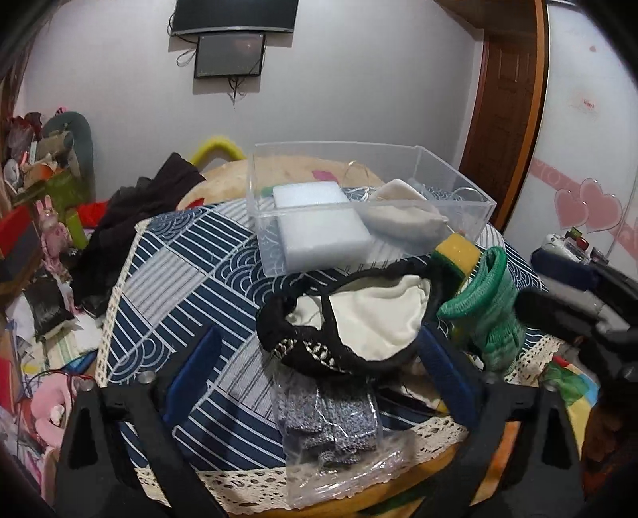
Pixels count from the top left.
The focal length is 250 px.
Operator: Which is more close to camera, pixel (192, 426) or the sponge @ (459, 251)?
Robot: Pixel (192, 426)
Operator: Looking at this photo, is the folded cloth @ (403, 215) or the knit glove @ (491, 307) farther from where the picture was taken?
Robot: The folded cloth
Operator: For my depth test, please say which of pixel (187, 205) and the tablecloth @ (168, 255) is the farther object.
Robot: Pixel (187, 205)
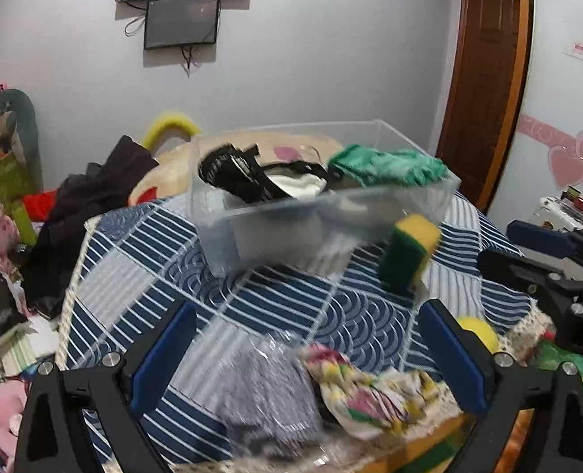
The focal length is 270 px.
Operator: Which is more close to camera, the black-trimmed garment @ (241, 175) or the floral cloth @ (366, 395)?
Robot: The floral cloth
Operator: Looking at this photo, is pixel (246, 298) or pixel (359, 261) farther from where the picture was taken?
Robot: Pixel (359, 261)
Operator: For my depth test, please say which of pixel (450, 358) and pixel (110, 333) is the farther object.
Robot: Pixel (110, 333)
